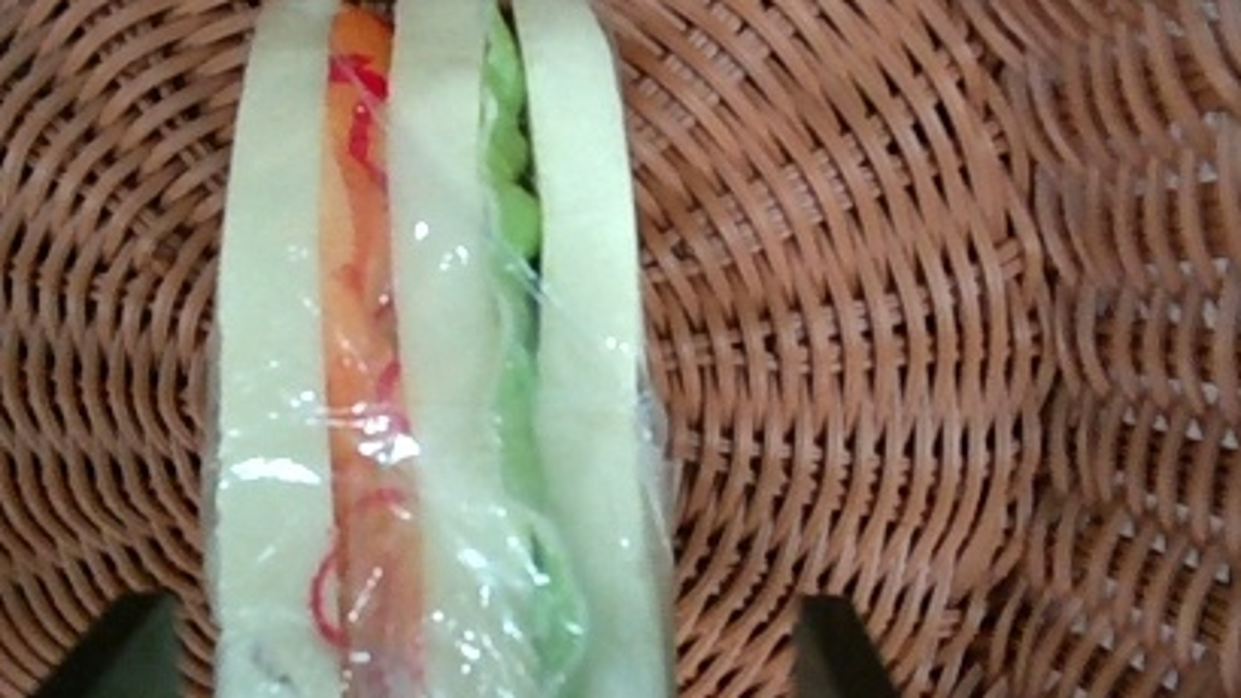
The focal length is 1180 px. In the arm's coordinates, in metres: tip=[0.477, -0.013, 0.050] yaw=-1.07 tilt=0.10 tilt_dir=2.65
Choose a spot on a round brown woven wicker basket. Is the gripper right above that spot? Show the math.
Round brown woven wicker basket: pixel (1060, 113)
Spot straight below the gripper: (494, 626)
Offset right in the image: about 0.080 m
Offset up in the image: about 0.068 m
Image right, in the arm's axes = (cos(yaw), sin(yaw)) = (cos(-1.07), sin(-1.07)) = (0.480, -0.877)
Image up, in the arm's axes = (-sin(yaw), cos(yaw)) = (0.877, 0.480)
Move = offset right * image right + offset up * image up = 0.080 * (0.480, -0.877) + 0.068 * (0.877, 0.480) = (0.098, -0.038) m
Target = tip + move = (0.477, -0.013) + (0.098, -0.038) = (0.575, -0.051) m
Distance to move = sqrt(0.098^2 + (-0.038)^2) = 0.105 m
Lined up (within 0.02 m)? 0.105 >= 0.02, so no
